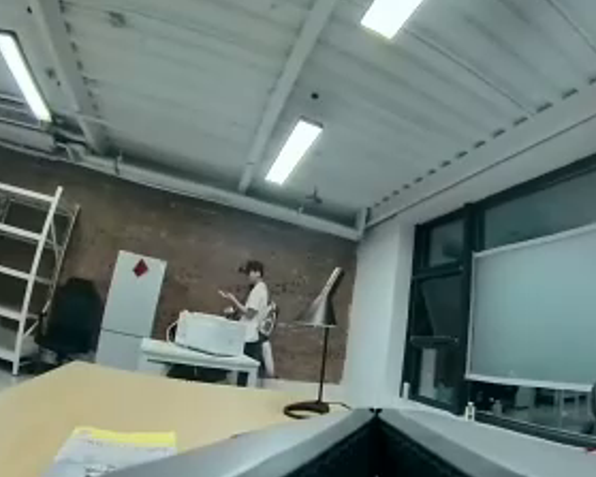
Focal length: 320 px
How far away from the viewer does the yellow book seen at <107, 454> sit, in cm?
About 43.7 cm.

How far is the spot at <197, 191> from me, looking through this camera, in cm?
About 415.0 cm.

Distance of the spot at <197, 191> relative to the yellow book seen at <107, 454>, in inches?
About 155.4 in.

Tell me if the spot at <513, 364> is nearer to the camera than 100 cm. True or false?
False.

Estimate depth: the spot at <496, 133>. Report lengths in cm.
About 241.8 cm.

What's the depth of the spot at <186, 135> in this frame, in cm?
About 365.8 cm.

